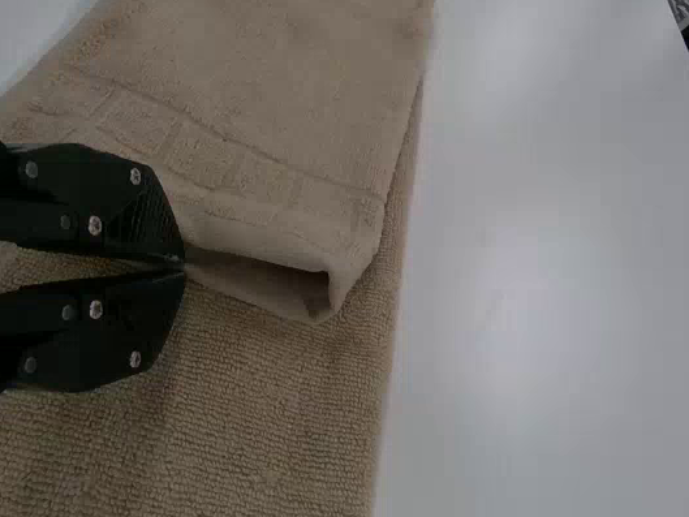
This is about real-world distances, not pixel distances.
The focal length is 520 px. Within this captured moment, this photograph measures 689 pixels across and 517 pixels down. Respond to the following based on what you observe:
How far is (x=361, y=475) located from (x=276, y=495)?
0.114 ft

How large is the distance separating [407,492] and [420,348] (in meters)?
0.067

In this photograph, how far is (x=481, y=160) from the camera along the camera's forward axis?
340mm

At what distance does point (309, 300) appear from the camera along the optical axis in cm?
22.6

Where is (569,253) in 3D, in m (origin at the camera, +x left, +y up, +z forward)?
(-0.146, 0.003, 0.329)

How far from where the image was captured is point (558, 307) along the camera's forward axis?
0.300 m

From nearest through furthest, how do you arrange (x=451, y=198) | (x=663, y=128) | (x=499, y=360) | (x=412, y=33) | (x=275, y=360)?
(x=275, y=360) → (x=499, y=360) → (x=451, y=198) → (x=412, y=33) → (x=663, y=128)

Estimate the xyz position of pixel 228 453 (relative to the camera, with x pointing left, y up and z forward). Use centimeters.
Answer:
(4.2, -7.2, 18.7)

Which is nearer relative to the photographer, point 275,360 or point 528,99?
point 275,360

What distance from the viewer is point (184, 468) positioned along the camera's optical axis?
0.180 meters

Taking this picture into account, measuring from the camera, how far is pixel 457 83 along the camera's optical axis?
0.371 metres

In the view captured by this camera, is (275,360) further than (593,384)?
No

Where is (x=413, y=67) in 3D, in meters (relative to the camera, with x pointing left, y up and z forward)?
(-0.046, 0.127, 0.341)

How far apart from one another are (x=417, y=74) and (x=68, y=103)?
21.0 centimetres

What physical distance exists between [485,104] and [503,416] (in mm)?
229

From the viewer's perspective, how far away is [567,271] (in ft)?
1.047

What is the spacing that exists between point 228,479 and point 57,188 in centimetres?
11.5

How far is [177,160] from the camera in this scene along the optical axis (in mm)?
234

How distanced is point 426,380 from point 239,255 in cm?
10.5

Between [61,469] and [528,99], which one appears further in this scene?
[528,99]

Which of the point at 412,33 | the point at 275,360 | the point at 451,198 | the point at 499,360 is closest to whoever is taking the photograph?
the point at 275,360

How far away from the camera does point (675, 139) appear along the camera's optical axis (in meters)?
0.466

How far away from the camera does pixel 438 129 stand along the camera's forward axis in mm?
338
